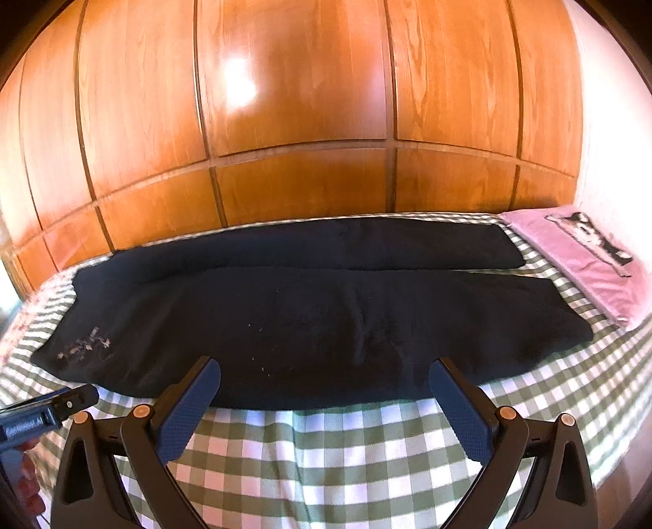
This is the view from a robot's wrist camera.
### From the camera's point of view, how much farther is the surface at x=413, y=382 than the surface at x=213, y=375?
8.2 cm

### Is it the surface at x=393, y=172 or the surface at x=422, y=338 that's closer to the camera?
the surface at x=422, y=338

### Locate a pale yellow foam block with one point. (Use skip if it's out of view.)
skip

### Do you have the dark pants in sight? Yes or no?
yes

